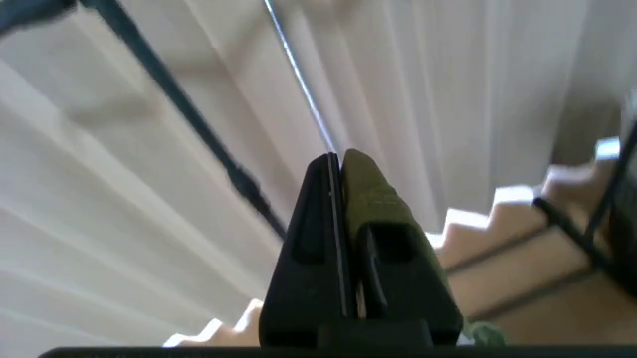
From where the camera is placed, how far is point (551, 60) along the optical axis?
0.790 meters

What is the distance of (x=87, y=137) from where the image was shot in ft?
2.012

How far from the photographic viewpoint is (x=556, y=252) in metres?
1.024

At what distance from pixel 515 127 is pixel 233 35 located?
842 millimetres

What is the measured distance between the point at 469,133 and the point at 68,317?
4.452 ft

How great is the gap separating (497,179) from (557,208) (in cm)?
21.5

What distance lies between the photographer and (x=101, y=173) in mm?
716

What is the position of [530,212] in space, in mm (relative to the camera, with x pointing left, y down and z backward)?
(-750, 129, -1136)

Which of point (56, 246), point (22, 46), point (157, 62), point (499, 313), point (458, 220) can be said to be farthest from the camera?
point (458, 220)

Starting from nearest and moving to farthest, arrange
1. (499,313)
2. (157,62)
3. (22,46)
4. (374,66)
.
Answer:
(157,62) < (22,46) < (374,66) < (499,313)

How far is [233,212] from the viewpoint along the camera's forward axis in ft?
2.882

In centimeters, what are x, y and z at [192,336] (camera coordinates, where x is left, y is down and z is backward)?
(50.2, 65.5, -131.1)

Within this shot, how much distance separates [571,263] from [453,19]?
840mm

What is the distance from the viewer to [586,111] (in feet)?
3.147

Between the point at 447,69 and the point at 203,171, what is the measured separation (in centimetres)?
61.0

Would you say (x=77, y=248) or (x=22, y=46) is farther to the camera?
(x=77, y=248)

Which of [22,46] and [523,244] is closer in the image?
[22,46]

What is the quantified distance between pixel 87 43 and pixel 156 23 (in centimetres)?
11.4

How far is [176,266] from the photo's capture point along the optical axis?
3.277 feet

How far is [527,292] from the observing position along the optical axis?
0.980 metres

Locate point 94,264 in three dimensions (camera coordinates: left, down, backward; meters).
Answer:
(0.621, 0.248, -0.901)

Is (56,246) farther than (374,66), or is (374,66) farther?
(56,246)

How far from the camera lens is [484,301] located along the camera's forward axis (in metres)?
1.008
